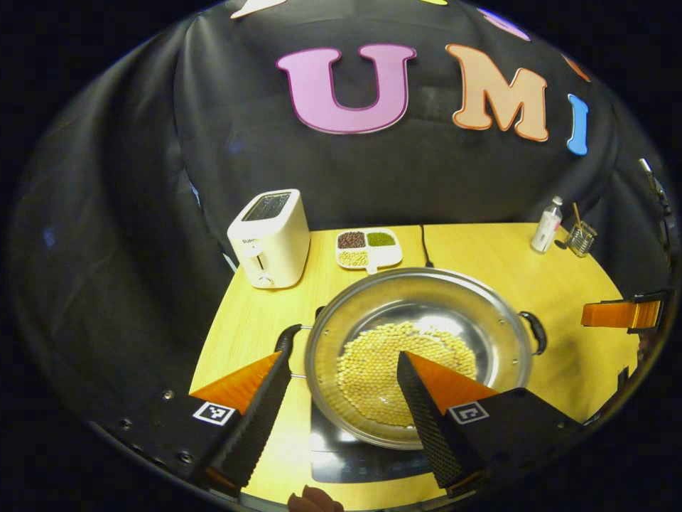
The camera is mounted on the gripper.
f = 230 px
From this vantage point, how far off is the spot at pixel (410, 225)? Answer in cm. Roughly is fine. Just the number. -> 64
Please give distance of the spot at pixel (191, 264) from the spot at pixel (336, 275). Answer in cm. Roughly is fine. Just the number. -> 45
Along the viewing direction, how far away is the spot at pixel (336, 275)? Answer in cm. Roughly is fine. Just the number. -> 50
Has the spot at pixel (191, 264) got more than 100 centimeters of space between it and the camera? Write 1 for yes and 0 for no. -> 0
